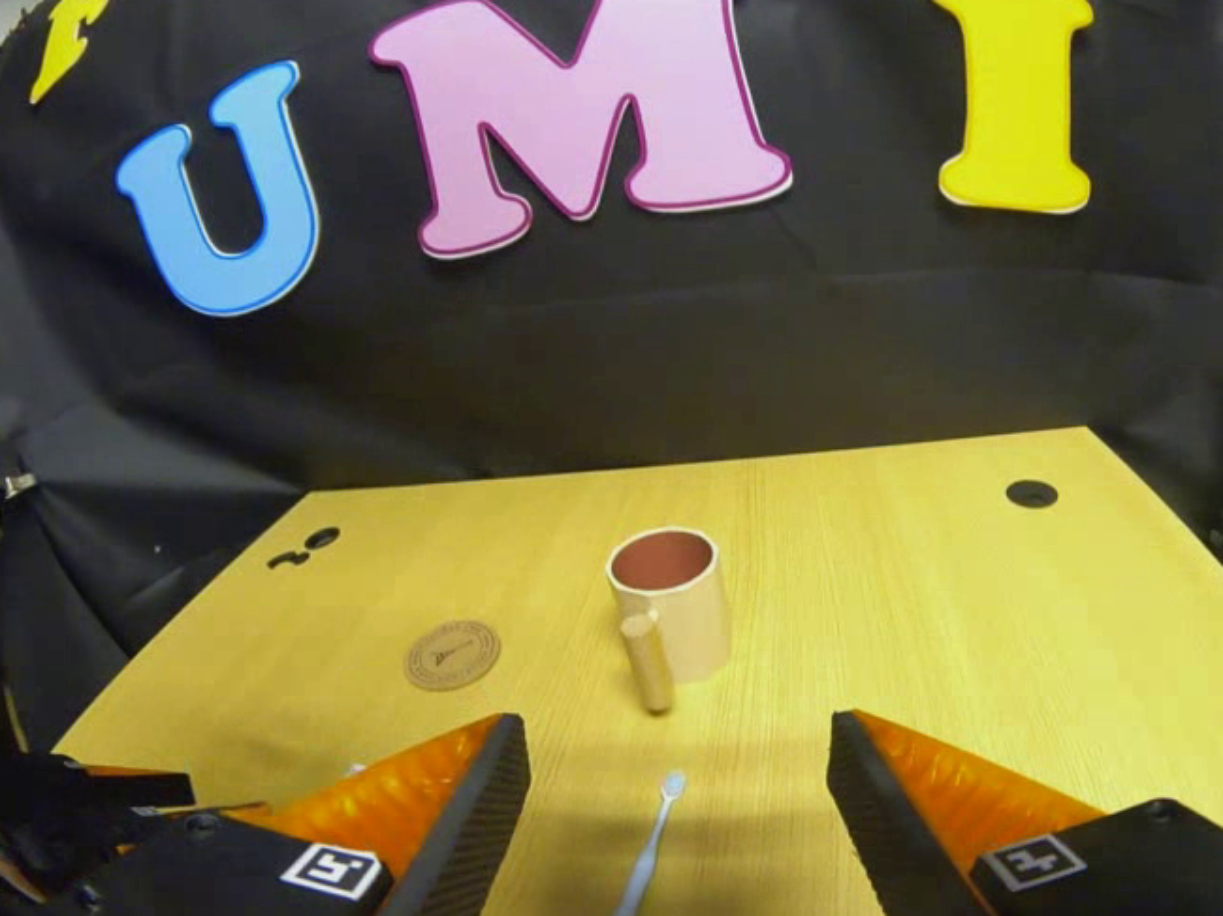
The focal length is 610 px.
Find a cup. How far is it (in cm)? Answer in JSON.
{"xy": [661, 565], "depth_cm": 42.9}
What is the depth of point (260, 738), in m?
0.38
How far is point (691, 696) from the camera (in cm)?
38.8
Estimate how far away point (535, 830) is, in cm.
29.7
